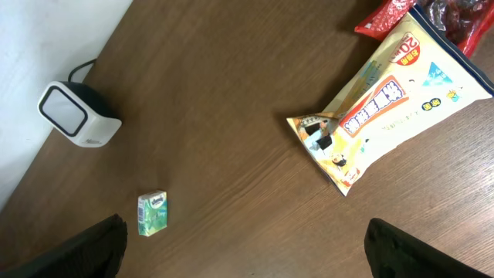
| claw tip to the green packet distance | 42 cm |
